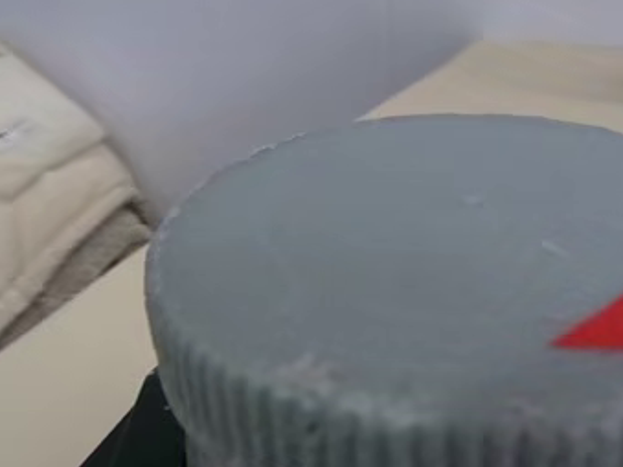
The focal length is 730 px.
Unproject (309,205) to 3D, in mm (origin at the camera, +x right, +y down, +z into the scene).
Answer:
(0, -2, 65)

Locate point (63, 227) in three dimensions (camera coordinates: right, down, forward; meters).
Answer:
(-0.290, -0.006, 0.878)

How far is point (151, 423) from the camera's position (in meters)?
0.072

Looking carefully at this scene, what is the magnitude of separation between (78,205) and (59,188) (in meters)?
0.028

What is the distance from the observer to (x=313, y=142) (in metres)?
0.075

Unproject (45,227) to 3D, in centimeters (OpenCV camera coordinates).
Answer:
(-30.5, -0.6, 86.2)

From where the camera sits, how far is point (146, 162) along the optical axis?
2.979 feet

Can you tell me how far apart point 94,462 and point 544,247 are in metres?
0.046

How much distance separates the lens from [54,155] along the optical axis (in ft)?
2.849

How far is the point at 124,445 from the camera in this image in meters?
0.070

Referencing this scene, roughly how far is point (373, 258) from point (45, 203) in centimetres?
86.3

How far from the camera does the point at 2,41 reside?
3.133 ft

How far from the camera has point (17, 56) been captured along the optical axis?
948 mm

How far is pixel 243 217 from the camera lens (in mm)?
64

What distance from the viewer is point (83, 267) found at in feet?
2.977
